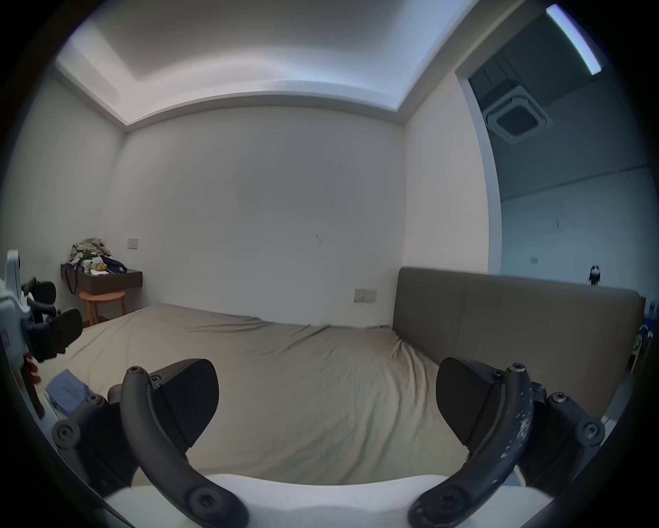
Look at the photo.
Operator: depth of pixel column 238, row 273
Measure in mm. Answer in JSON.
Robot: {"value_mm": 1352}
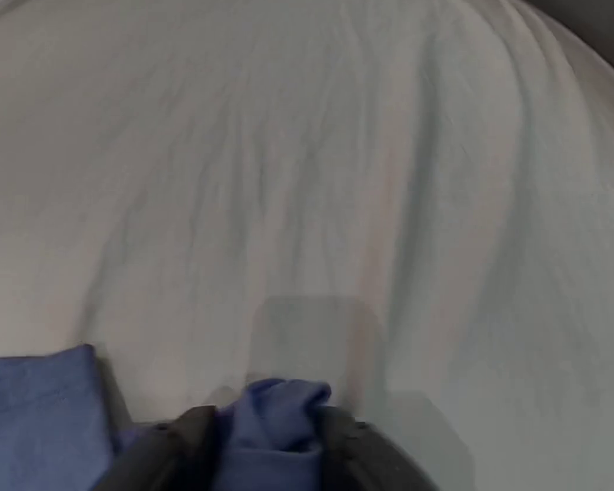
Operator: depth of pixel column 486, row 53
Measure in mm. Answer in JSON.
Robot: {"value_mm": 245}
